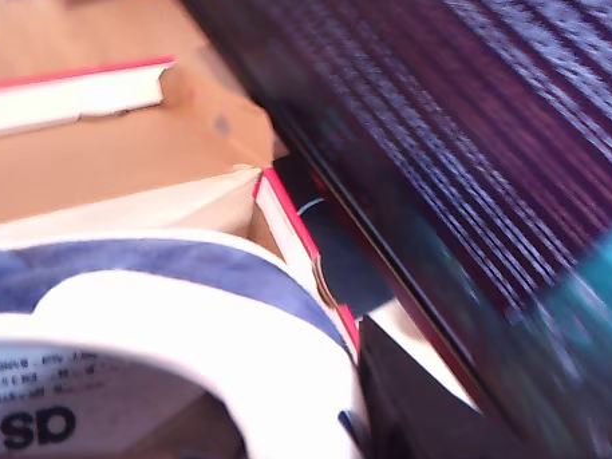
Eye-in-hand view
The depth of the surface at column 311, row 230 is 23 inches.
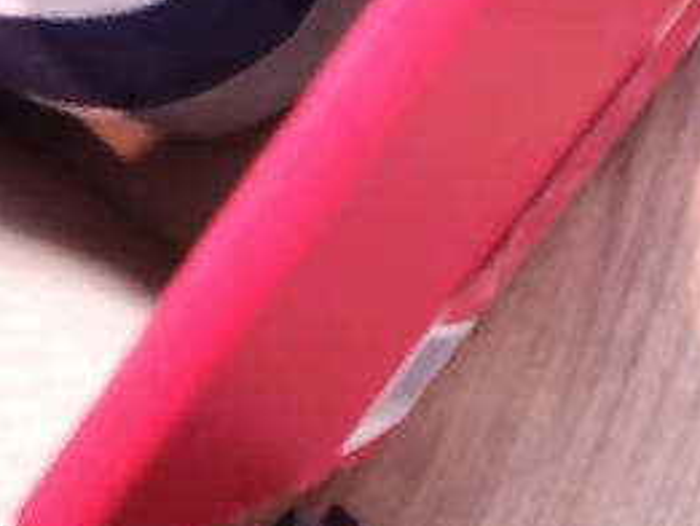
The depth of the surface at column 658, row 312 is 7 inches.
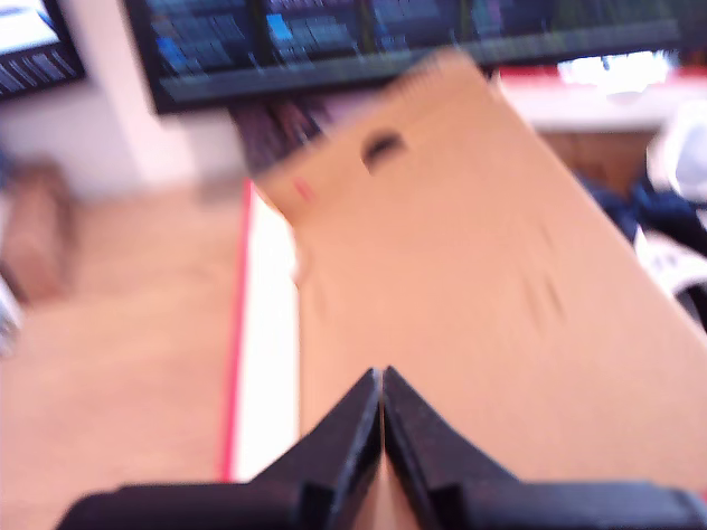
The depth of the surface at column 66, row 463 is 12 inches.
